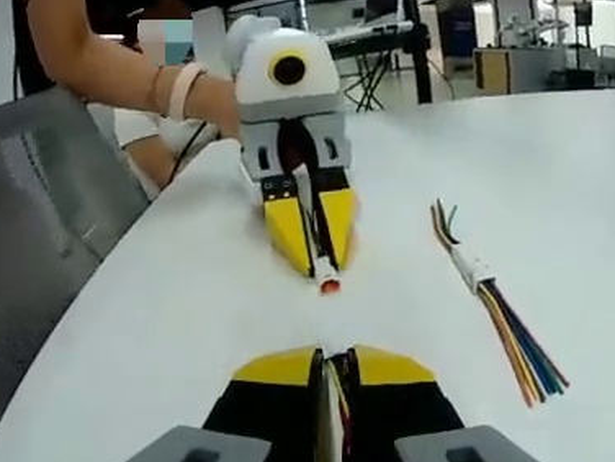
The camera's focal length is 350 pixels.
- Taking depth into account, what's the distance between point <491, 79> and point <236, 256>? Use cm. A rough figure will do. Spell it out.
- Five hundred ten centimetres
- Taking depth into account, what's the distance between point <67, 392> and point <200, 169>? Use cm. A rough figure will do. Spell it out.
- Thirty-five centimetres
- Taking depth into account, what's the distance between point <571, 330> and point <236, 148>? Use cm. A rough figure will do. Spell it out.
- Forty-nine centimetres
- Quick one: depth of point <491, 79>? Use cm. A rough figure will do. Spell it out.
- Four hundred four centimetres
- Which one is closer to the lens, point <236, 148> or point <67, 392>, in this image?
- Point <67, 392>
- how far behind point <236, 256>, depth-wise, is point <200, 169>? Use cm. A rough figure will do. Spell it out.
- Twenty-one centimetres
